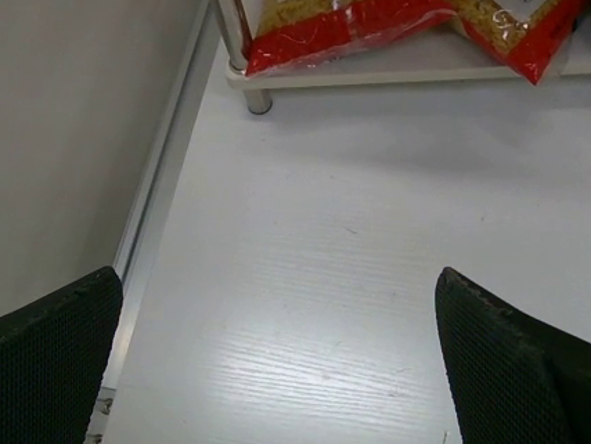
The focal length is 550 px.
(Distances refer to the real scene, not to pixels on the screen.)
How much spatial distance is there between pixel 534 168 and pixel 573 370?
1.498 ft

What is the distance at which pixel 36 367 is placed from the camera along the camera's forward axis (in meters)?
0.101

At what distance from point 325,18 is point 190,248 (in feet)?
0.773

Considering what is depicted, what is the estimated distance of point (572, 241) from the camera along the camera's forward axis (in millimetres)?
461

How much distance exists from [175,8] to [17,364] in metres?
0.610

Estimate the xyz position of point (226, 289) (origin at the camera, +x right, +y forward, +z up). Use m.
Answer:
(-0.061, 0.485, -0.060)

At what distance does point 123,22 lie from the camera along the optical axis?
53.1cm

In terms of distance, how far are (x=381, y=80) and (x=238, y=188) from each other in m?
0.167

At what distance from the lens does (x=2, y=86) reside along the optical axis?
15.10 inches

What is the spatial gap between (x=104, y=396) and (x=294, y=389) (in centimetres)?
16.4

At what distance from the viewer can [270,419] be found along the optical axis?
436 mm

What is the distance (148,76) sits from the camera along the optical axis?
1.941 ft

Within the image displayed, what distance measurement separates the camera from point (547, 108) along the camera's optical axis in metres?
0.515

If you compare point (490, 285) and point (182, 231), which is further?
point (182, 231)

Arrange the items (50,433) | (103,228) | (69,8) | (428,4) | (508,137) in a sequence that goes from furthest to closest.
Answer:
(103,228)
(508,137)
(69,8)
(428,4)
(50,433)

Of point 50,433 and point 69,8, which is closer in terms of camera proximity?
point 50,433

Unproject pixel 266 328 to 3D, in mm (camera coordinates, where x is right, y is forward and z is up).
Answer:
(-25, 466, -91)

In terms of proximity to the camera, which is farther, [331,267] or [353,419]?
[331,267]

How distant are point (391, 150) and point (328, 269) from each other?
13.3 cm

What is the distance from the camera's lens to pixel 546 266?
1.497 feet

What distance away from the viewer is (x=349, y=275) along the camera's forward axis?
0.476 m

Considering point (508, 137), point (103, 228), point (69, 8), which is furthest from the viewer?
point (103, 228)

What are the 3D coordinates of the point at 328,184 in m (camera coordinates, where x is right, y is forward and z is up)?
(0.031, 0.514, 0.035)
